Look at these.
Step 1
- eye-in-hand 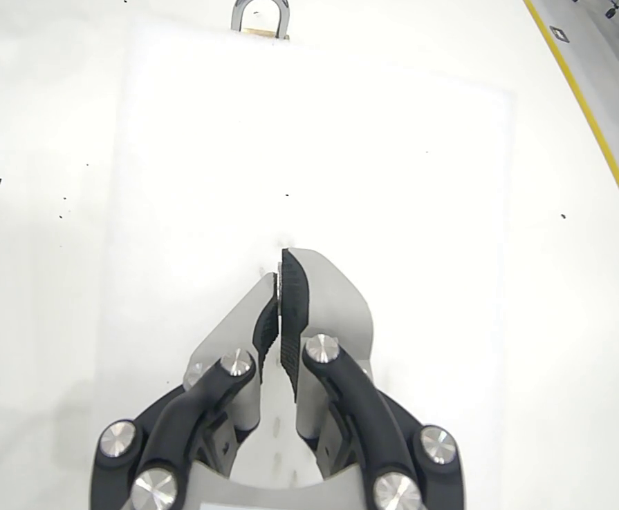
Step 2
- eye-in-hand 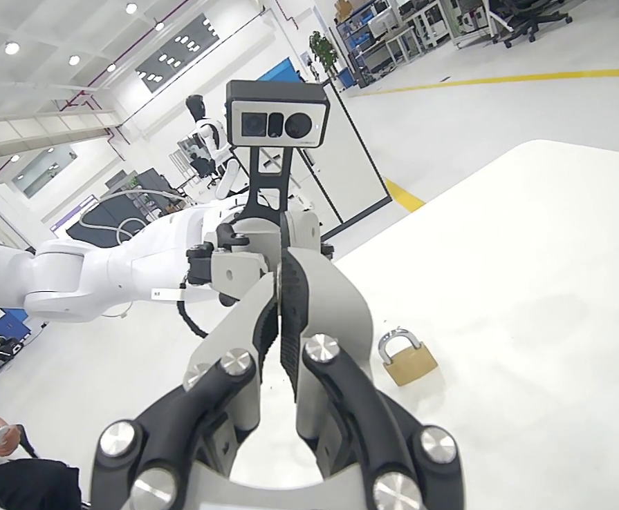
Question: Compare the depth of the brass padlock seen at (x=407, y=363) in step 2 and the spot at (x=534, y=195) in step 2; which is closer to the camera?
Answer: The brass padlock seen at (x=407, y=363) in step 2.

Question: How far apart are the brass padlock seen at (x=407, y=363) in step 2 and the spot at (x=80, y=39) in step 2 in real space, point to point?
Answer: Approx. 643 cm.

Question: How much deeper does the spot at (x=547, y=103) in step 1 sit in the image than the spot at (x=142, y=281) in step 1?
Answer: Approx. 18 cm.

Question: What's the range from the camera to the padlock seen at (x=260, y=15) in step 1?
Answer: Approx. 29 cm.

